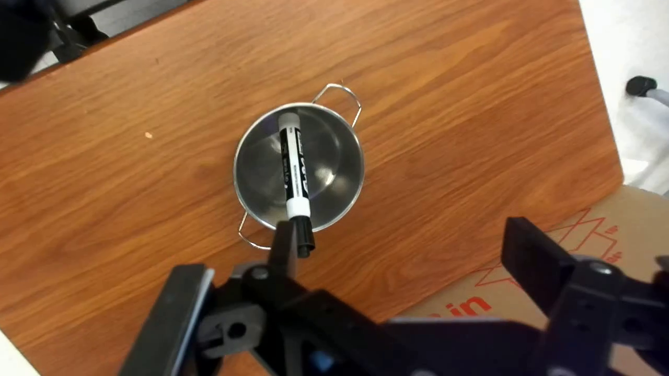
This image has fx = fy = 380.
How far away from the viewer does pixel 443,297 sit? Reply in plain English.
=> The distance from the camera to pixel 443,297 comes out to 393 millimeters.
Calculate the distance from pixel 422,62 to pixel 517,306. Reply in plain English.
=> The distance of pixel 422,62 from pixel 517,306 is about 234 millimeters.
what is distance of pixel 431,279 to the camera
Reply in plain English.
=> Pixel 431,279 sits 400 millimeters from the camera.
Judging from the image, how far is pixel 443,297 from pixel 558,159? Reply in plain English.
=> Going straight from pixel 443,297 to pixel 558,159 covers 188 millimeters.
